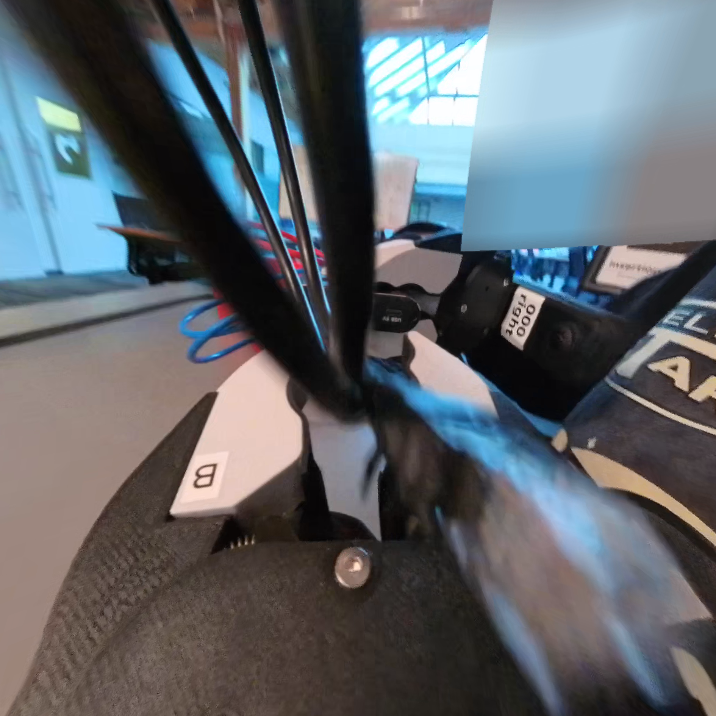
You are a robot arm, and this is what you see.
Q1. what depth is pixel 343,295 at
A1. 65 mm

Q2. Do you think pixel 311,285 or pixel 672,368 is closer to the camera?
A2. Pixel 311,285

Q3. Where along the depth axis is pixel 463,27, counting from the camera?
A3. 3147 mm

